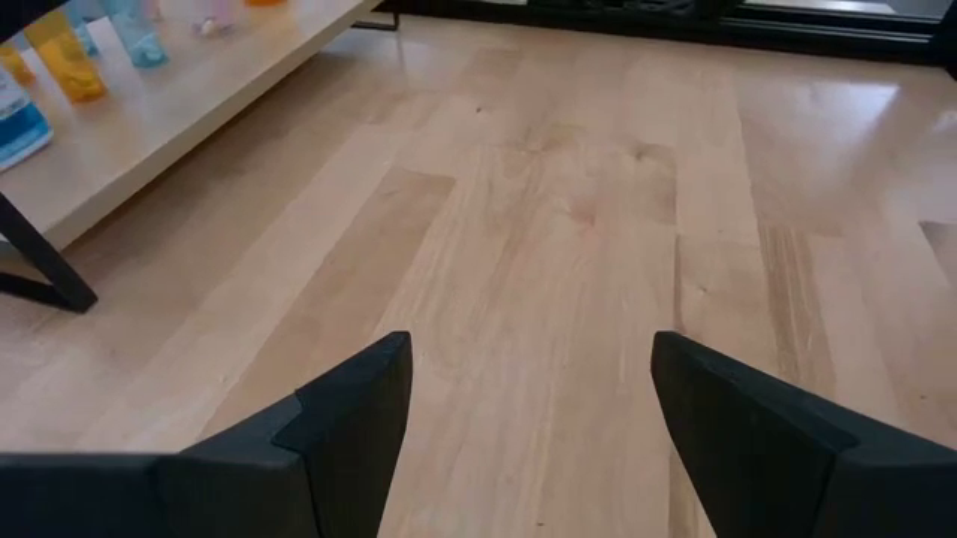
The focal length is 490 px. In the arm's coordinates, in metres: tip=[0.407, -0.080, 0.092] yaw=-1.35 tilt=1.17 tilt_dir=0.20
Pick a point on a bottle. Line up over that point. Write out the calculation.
Bottle: at (51, 36)
Going straight down, the gripper lands at: (500, 519)
Gap right in the image ≈ -0.265 m
Gap up in the image ≈ 0.236 m
Image right, in the arm's axes = (cos(yaw), sin(yaw)) = (cos(-1.35), sin(-1.35)) = (0.219, -0.976)
Image up, in the arm's axes = (-sin(yaw), cos(yaw)) = (0.976, 0.219)
Move = gap right · image right + gap up · image up = -0.265 · (0.219, -0.976) + 0.236 · (0.976, 0.219) = (0.172, 0.310) m
New position = tip + move = (0.407, -0.080) + (0.172, 0.310) = (0.579, 0.230) m
Distance to move = √(0.172² + 0.310²) = 0.355 m
Already lined up (within 0.02 m)? 0.355 ≥ 0.02, so no
